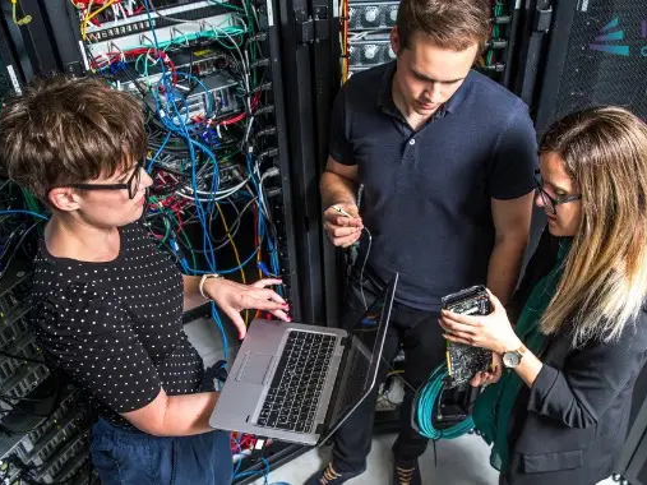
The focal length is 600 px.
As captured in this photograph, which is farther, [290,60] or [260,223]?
[260,223]

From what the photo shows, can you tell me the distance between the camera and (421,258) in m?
1.64

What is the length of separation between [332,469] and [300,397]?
84cm

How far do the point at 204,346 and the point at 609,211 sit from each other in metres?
1.97

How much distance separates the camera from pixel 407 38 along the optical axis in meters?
1.36

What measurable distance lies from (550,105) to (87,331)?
1444 mm

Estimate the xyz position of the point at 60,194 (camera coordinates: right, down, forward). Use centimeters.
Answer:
(-48, -9, 110)

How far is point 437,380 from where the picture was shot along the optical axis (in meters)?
1.72

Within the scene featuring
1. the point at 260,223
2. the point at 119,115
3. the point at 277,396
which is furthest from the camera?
the point at 260,223

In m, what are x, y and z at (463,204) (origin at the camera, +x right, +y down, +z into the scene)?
(0.36, -0.10, 1.54)

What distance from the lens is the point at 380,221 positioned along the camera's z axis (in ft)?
5.38

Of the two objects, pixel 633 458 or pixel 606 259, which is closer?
pixel 606 259

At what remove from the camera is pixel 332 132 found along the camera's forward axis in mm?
1686

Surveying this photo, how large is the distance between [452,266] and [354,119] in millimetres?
481

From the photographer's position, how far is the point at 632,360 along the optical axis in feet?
3.90

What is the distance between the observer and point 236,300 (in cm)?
156

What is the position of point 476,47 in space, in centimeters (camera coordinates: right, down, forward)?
(34, -44, 134)

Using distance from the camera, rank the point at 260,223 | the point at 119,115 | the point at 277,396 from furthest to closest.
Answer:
the point at 260,223
the point at 277,396
the point at 119,115

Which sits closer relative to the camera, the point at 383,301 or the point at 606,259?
the point at 606,259

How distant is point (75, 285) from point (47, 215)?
50 cm

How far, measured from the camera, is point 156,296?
131 cm

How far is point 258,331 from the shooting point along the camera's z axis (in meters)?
1.68

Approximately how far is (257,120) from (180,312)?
0.68m
